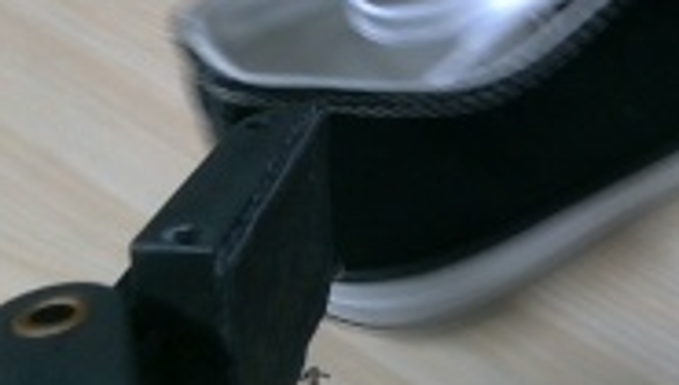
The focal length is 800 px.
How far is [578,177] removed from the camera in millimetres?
166

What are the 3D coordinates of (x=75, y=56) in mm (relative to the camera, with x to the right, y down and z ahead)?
(-80, -43, 261)

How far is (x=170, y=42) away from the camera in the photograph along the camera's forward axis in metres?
0.254

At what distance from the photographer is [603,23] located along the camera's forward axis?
0.159 m

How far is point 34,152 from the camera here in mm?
246

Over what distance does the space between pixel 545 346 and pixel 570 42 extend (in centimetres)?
6.9

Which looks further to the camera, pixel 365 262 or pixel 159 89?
pixel 159 89

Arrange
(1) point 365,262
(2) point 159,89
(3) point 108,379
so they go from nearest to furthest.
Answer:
(3) point 108,379
(1) point 365,262
(2) point 159,89

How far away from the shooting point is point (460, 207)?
166 millimetres

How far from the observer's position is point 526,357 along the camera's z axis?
0.181 m

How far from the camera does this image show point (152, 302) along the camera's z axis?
0.232 ft

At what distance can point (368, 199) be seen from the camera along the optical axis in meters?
0.165

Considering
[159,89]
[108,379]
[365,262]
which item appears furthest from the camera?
[159,89]

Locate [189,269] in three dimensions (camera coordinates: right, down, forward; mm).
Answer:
(-12, 6, 69)

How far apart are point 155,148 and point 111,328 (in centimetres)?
17.3

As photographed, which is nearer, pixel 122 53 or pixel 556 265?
pixel 556 265

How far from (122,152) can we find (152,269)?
17.5 centimetres

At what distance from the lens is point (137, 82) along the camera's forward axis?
249 millimetres

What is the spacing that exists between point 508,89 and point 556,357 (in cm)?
6.3

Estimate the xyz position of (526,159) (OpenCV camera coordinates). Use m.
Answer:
(0.039, -0.007, 0.164)

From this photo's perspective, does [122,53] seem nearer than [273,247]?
No

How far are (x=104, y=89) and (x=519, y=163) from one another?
140 mm
